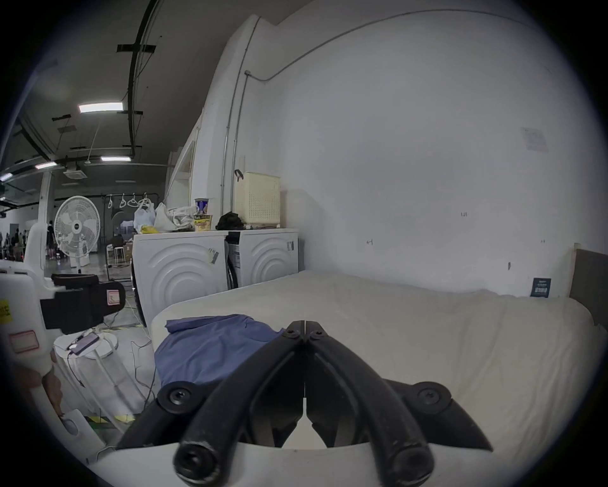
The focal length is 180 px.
[request] what is distance of the spot at (396, 303) to the camera
Give it in cm.
[reply] 73.2
[request] Under 300 cm from the camera, the spot at (364, 244)? Answer yes or no.
[reply] Yes.
[request] How far does the spot at (337, 285) sit from the spot at (244, 102) in cm?
[reply] 255.9
[request] between the spot at (429, 192) and the spot at (244, 102) which is further from camera
[reply] spot at (244, 102)
[request] Which is nearer in depth, the spot at (252, 166) or the spot at (251, 244)?
[reply] spot at (251, 244)
[request] how far away is the spot at (252, 166) from the spot at (429, 192)
Give it in cm.
[reply] 199.6
